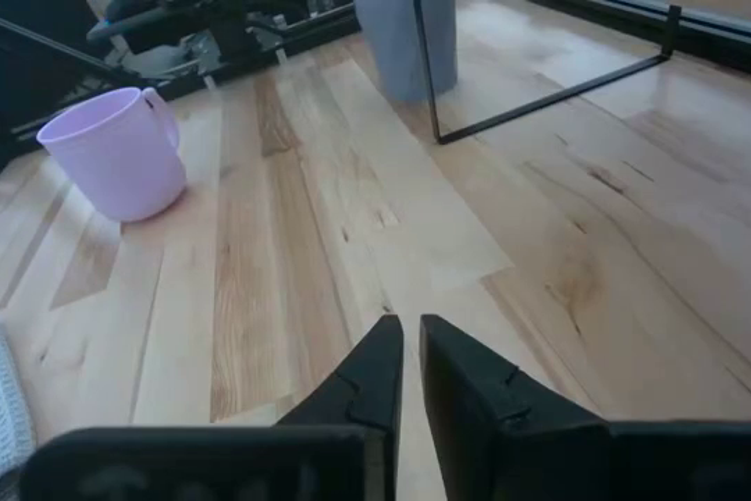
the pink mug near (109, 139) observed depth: 34 cm.
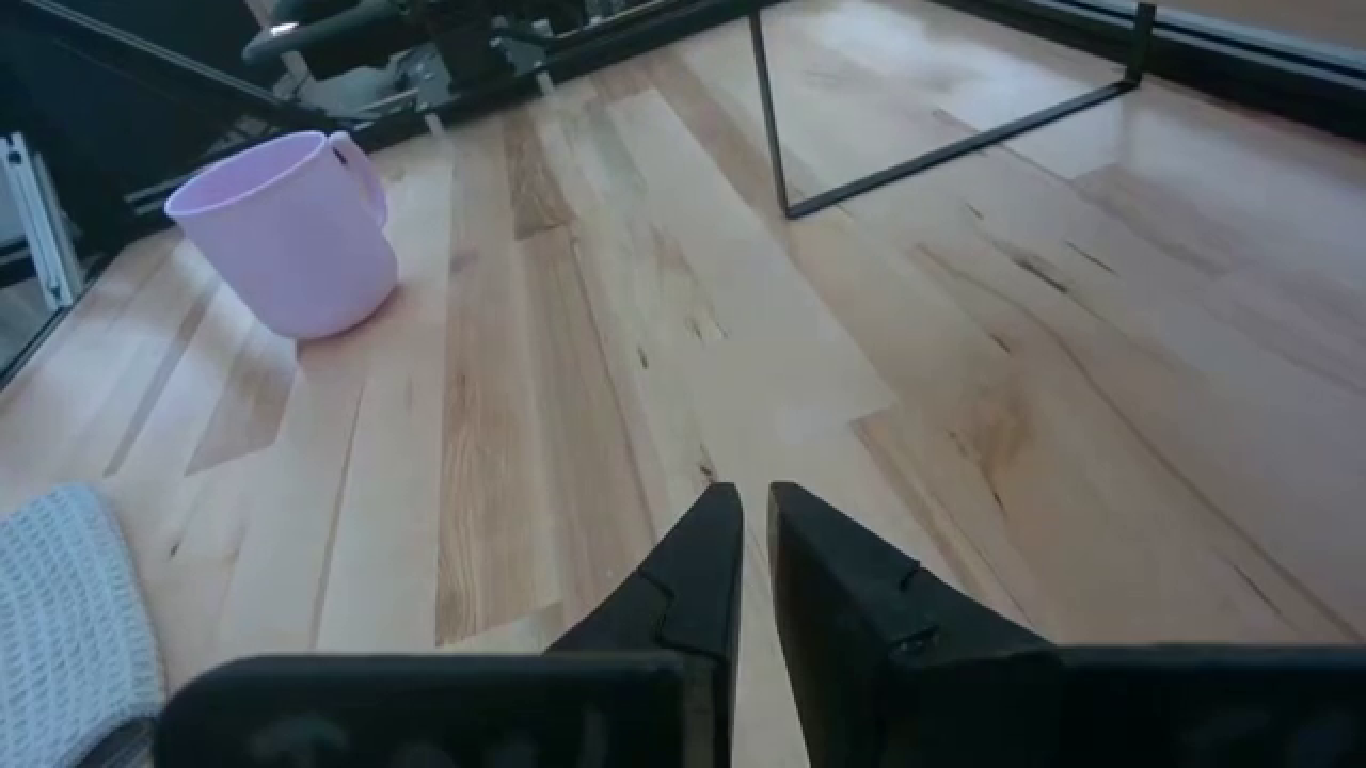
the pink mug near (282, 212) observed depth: 34 cm.
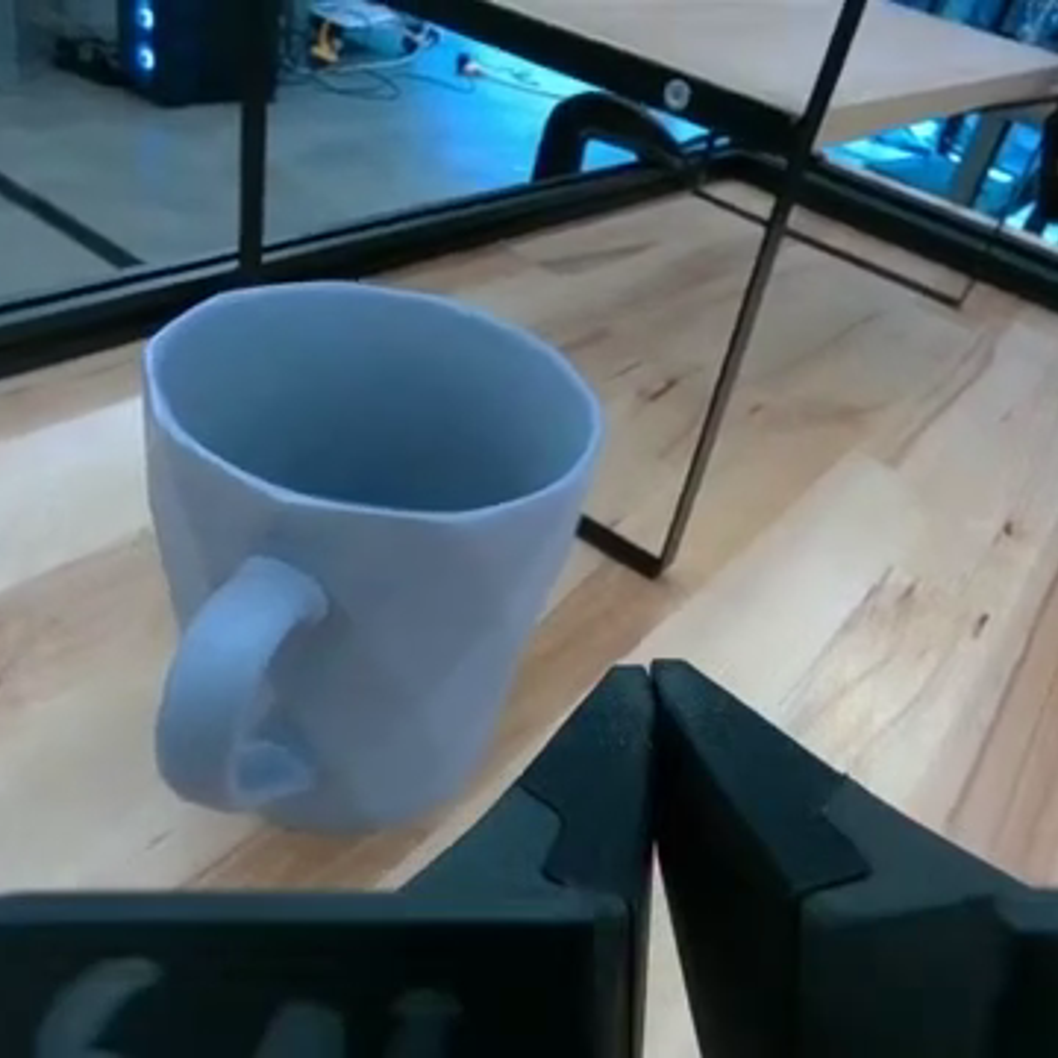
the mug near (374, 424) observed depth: 22 cm.
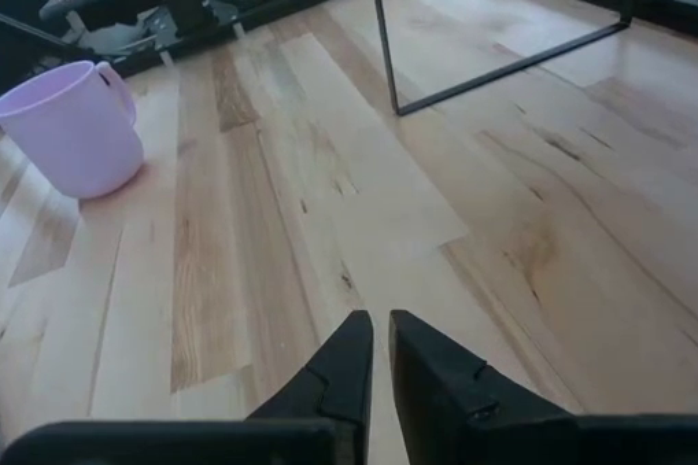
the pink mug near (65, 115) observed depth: 33 cm.
